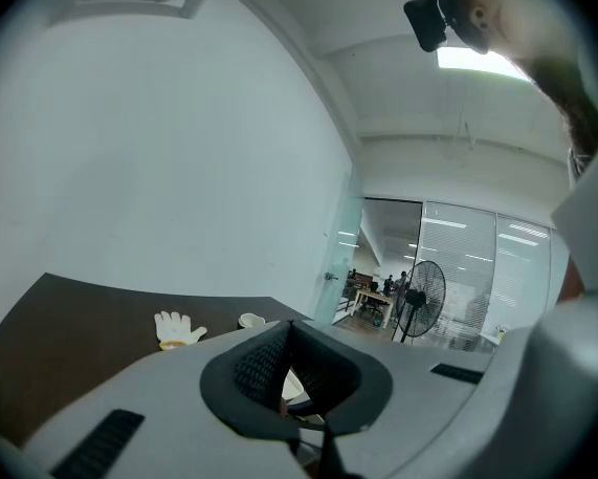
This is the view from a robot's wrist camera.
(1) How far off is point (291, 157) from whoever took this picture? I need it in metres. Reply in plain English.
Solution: It's 1.22 meters away.
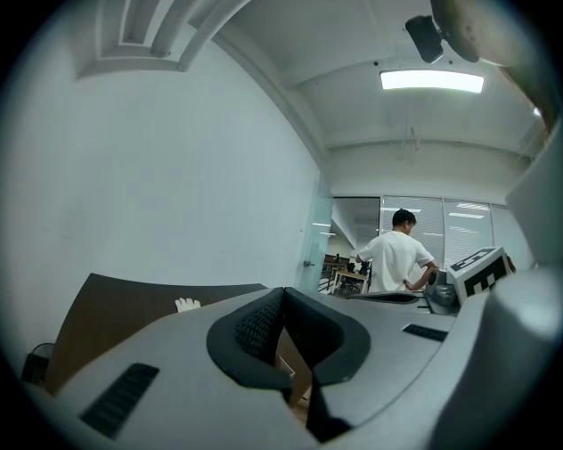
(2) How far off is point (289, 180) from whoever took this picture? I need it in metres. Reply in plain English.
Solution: It's 1.74 meters away.
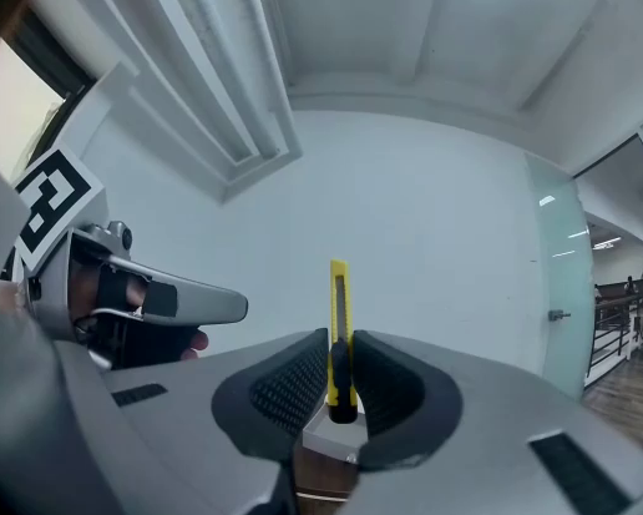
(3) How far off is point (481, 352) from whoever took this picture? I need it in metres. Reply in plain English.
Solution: It's 1.05 meters away.
